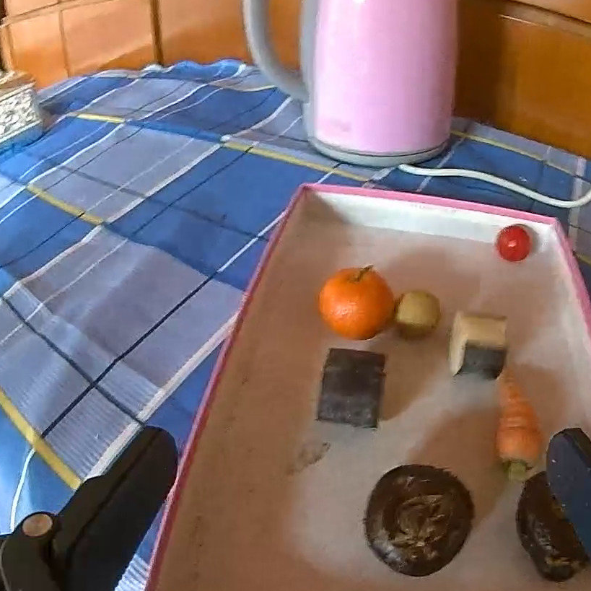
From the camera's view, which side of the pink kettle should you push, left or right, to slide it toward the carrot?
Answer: left
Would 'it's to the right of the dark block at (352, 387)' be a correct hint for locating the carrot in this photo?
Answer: yes
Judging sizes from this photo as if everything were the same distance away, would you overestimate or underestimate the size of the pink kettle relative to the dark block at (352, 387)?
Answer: underestimate
